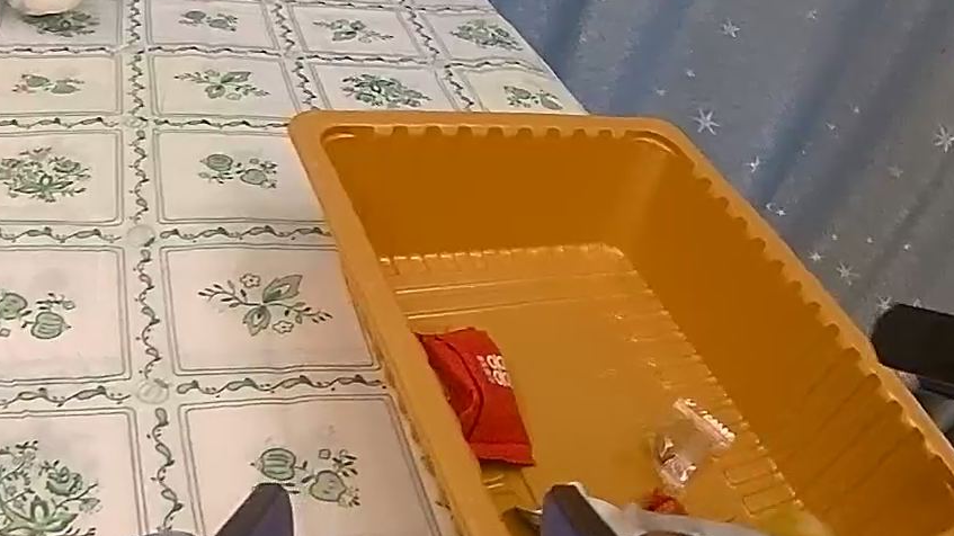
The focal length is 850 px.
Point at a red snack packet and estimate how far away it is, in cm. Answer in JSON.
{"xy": [472, 371], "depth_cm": 31.0}
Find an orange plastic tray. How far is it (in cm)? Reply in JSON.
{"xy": [627, 284], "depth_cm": 41.9}
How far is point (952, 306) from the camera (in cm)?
104.5
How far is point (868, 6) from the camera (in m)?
0.823
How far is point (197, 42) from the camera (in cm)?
48.8
